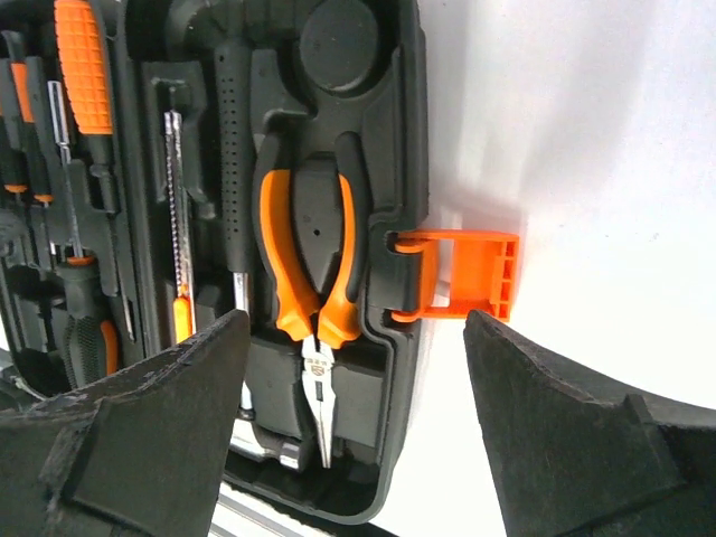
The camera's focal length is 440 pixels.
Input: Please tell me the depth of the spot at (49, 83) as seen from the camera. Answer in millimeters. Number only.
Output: 240
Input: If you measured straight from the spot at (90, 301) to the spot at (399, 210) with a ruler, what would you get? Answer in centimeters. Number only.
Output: 21.6
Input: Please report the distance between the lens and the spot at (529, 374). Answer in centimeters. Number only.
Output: 9.3
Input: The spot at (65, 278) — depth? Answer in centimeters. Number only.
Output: 26.6
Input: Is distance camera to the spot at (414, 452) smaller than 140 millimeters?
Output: No
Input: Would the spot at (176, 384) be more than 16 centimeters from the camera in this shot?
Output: No
